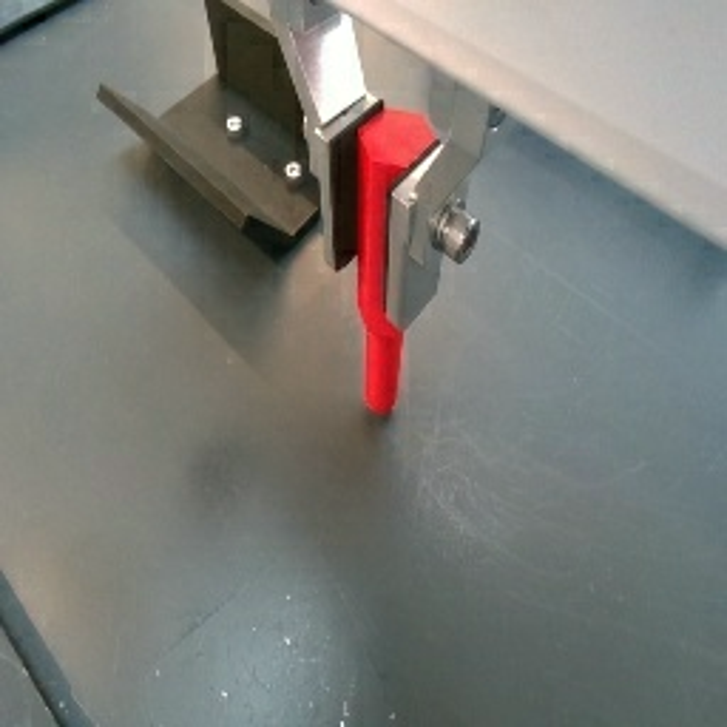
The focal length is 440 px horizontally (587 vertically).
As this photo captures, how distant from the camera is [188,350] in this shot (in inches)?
8.62

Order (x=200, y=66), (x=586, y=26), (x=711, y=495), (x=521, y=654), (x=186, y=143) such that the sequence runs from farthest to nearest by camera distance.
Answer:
(x=200, y=66)
(x=186, y=143)
(x=711, y=495)
(x=521, y=654)
(x=586, y=26)

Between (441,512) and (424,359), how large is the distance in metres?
0.06

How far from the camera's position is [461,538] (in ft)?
0.60

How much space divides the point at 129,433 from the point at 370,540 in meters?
0.12

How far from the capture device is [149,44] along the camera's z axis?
1.068ft

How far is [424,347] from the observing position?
22.2 centimetres

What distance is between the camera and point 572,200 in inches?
10.51

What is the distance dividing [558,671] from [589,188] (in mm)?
210

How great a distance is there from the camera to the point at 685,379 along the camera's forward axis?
0.22 meters

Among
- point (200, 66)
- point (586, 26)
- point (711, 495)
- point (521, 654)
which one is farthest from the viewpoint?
point (200, 66)

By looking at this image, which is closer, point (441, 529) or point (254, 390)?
point (441, 529)

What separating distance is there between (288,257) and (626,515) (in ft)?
0.62

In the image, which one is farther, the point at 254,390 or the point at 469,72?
the point at 254,390

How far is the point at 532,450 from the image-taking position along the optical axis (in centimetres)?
20.1

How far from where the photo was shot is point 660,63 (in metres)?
0.06

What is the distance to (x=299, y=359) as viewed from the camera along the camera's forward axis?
0.716 feet

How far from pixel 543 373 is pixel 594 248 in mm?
77

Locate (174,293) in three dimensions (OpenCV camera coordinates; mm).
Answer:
(-95, -27, 233)

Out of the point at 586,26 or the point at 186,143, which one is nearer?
the point at 586,26

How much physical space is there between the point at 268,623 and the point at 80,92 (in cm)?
29.5

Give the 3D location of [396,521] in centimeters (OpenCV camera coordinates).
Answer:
(1.7, 5.0, 18.7)

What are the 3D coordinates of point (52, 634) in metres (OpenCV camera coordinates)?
(-0.115, 0.077, 0.166)
